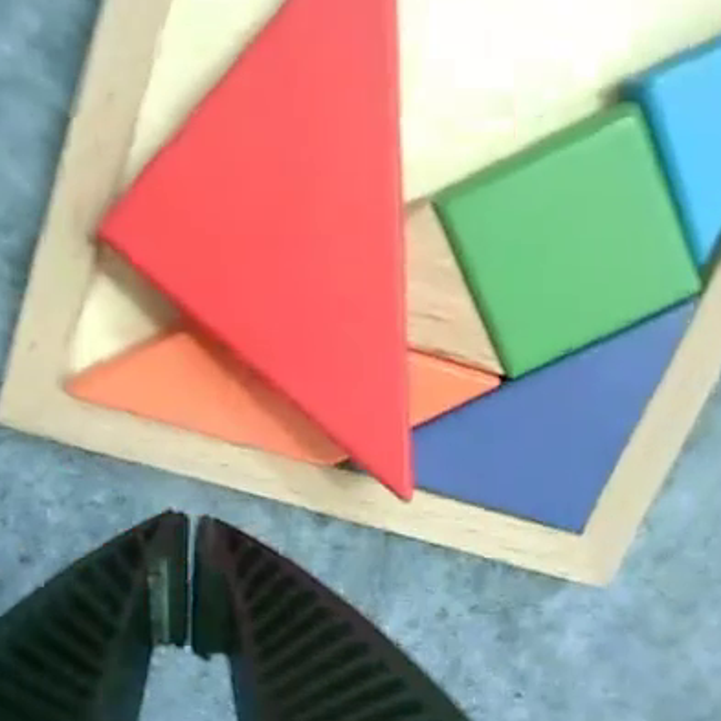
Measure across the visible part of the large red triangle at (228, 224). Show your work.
Actual size ~ 5.2 cm
Edges: (99, 230), (404, 218)
Apparent size = sqrt((404 - 99)**2 + (230 - 218)**2) = 305 px
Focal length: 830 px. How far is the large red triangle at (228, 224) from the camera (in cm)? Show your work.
Distance from the camera = focal length * actual size / apparent size = 830 * 5.2 / 305 = 14.2 cm
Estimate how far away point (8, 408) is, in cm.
15.2
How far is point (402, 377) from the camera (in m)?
0.147
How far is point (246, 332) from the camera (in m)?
0.144
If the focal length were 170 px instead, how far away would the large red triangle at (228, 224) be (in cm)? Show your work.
Distance from the camera = focal length * actual size / apparent size = 170 * 5.2 / 305 = 2.9 cm
